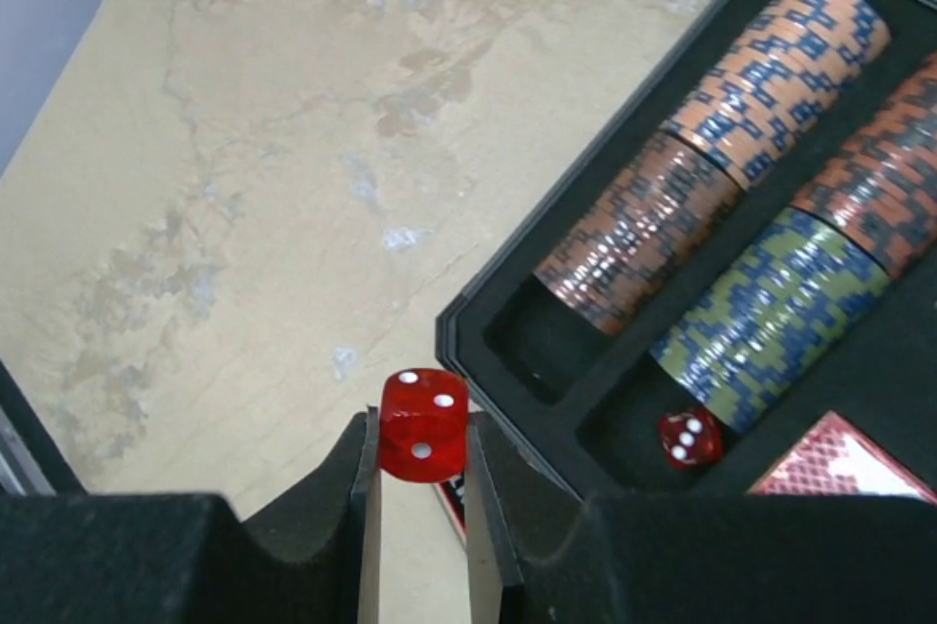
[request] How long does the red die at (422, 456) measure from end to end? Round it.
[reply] About 0.02 m
